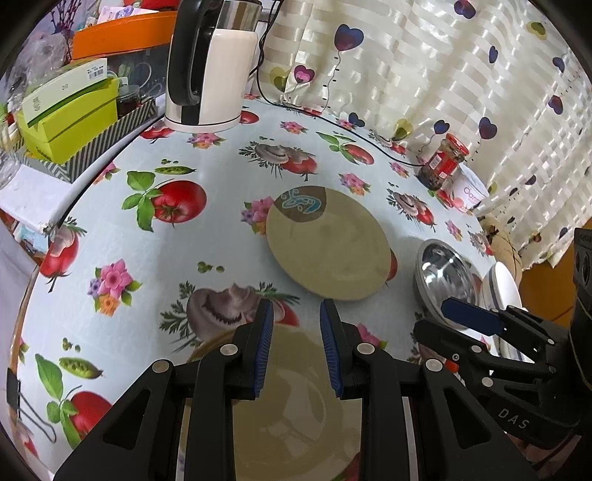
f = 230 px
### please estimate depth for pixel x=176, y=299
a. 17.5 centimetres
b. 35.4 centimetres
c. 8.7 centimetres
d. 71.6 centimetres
a.

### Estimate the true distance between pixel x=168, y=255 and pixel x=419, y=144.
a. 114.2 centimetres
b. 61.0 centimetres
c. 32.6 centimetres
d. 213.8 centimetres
b.

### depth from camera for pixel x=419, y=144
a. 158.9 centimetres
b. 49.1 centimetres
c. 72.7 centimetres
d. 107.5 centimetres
b.

